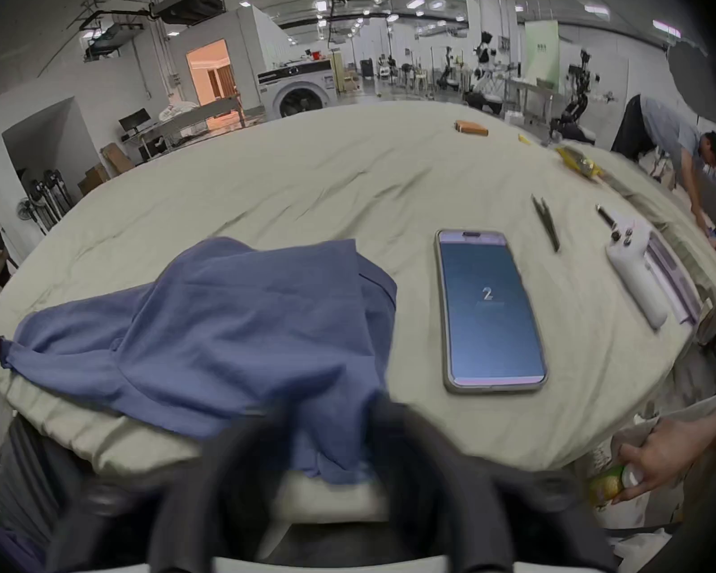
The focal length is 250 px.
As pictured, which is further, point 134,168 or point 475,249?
point 134,168

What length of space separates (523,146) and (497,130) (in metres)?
0.140

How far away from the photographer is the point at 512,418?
128 millimetres

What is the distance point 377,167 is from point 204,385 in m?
0.372

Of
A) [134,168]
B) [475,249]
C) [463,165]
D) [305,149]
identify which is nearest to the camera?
[475,249]

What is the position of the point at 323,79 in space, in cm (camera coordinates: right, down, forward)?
(-22.4, -159.4, 152.5)

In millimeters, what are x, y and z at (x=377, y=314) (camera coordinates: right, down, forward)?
(15, 22, 197)

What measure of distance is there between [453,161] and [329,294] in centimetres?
33.7

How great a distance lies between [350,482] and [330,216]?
10.15 inches

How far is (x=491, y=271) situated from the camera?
201 mm

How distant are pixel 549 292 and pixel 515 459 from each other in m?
0.142

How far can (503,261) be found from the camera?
20.6 cm

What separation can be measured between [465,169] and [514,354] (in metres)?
0.319

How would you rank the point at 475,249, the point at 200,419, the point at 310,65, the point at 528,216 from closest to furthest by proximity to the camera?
the point at 200,419 < the point at 475,249 < the point at 528,216 < the point at 310,65

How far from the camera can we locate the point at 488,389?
0.458 ft

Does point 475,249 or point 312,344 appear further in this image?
point 475,249

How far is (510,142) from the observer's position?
0.486m

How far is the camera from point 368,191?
12.49 inches

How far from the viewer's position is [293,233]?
0.271 meters

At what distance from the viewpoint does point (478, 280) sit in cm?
19.5

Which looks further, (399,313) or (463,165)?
(463,165)

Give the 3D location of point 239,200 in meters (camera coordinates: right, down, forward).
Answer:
(-0.181, -0.133, 0.348)

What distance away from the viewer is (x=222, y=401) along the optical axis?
0.152 metres
